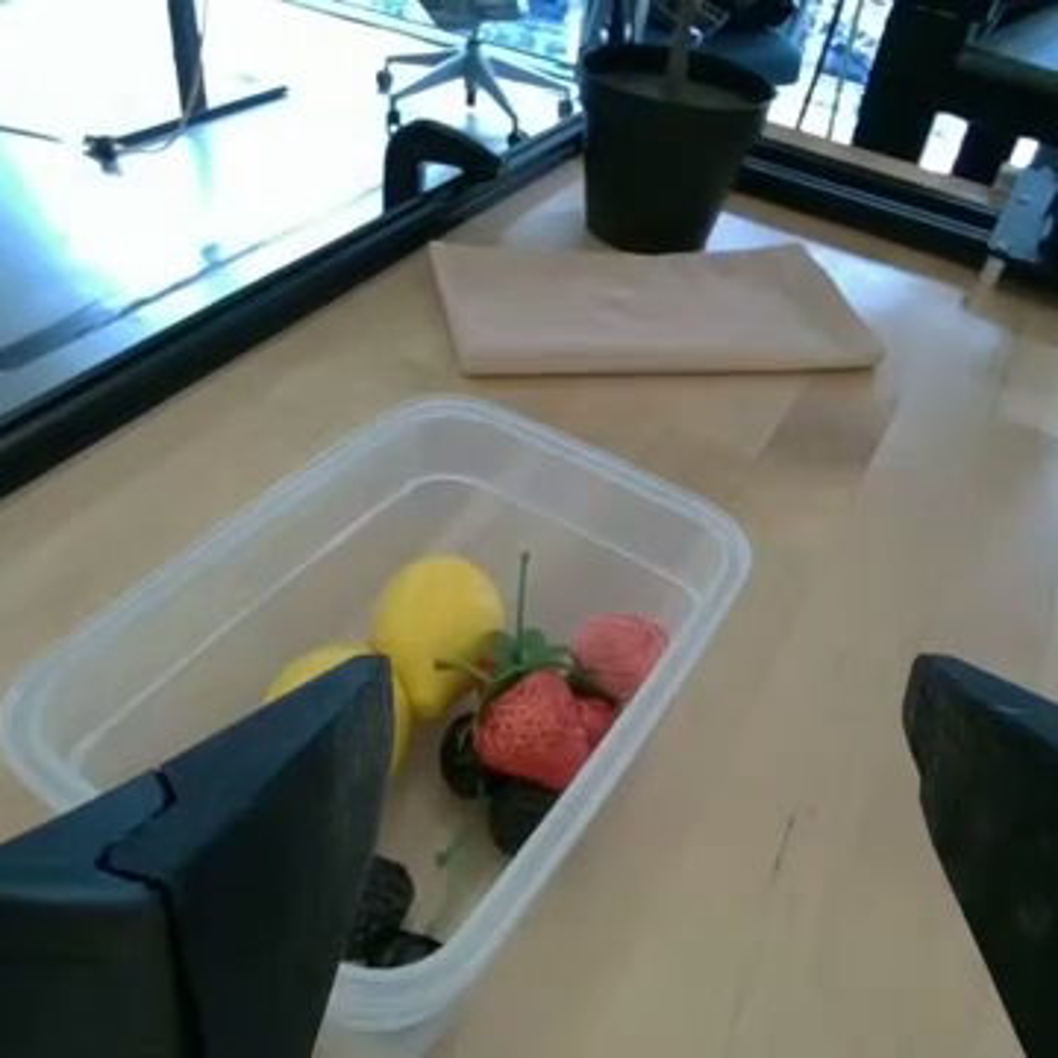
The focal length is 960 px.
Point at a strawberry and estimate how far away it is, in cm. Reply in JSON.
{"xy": [530, 733], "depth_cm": 26.6}
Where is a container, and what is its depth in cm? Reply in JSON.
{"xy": [454, 480], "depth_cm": 31.0}
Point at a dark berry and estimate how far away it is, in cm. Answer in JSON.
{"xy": [386, 897], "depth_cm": 24.8}
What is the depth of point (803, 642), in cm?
36.5
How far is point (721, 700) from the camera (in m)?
0.337
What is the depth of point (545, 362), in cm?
47.5
